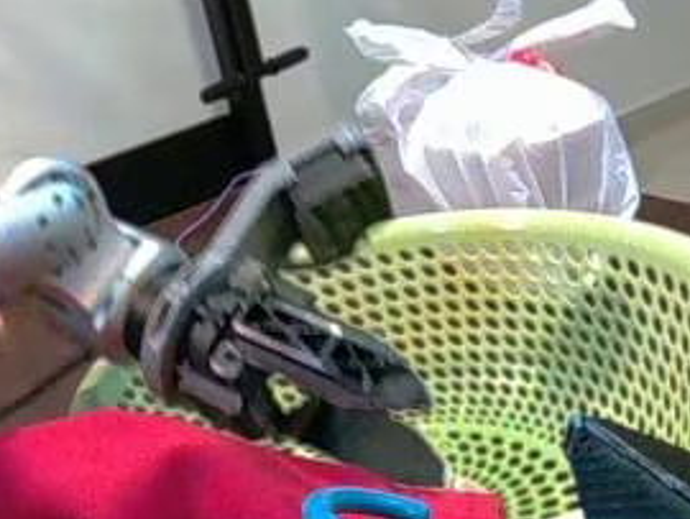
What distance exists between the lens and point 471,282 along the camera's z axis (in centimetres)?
59.2

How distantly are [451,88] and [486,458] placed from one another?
0.965 feet

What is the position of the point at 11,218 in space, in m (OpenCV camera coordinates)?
(-0.134, -0.017, 0.398)

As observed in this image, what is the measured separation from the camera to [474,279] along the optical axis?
0.592m

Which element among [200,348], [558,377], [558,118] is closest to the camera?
[200,348]

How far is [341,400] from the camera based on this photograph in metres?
0.387

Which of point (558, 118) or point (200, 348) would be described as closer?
point (200, 348)

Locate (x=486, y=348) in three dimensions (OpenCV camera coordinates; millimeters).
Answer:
(75, 49, 584)

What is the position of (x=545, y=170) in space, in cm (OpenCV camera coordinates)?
(12.4, -5.7, 68.6)

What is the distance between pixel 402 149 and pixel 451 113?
0.137 ft

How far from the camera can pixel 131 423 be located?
13.10 inches

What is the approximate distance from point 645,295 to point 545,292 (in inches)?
2.40

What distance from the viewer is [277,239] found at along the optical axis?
447 mm

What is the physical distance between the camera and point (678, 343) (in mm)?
497

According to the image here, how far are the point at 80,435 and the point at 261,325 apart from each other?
0.091 m

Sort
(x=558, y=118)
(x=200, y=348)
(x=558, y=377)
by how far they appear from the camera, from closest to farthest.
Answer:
1. (x=200, y=348)
2. (x=558, y=377)
3. (x=558, y=118)

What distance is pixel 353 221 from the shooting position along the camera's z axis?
1.519 feet

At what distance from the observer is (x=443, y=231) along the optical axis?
1.967 feet

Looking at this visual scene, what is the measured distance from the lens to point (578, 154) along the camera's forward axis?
69.7cm

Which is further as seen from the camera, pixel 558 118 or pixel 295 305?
pixel 558 118

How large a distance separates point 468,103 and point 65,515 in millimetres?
479
